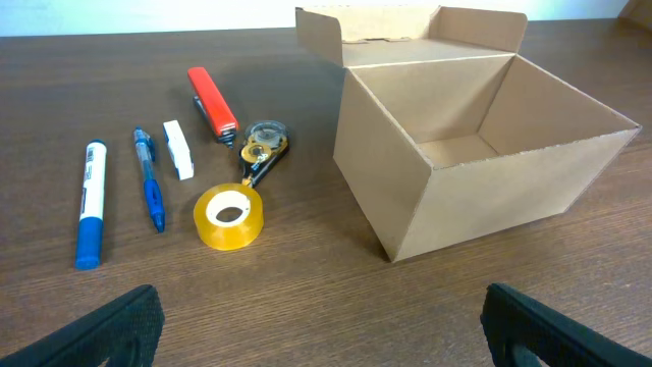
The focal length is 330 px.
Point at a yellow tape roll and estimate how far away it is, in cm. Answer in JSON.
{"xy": [225, 234], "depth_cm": 25.1}
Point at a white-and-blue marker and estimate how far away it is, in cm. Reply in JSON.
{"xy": [89, 234], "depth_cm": 24.1}
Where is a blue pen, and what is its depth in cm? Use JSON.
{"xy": [144, 142], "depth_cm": 32.2}
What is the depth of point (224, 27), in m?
0.550
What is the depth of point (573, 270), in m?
0.277
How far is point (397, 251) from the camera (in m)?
0.253
